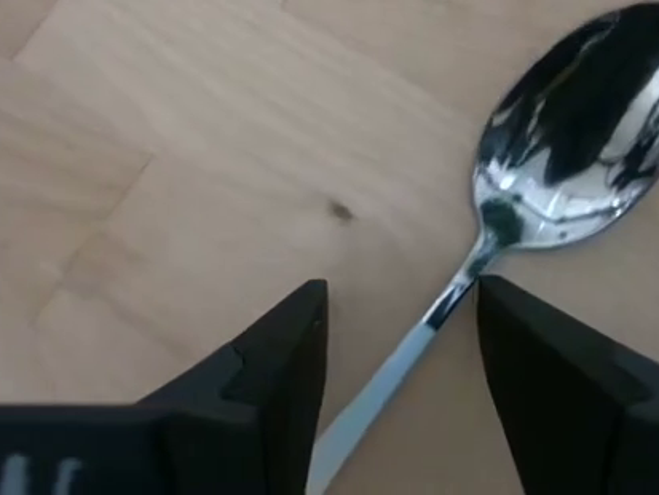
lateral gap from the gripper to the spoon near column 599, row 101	4 cm right
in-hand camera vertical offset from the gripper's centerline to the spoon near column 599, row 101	4 cm up
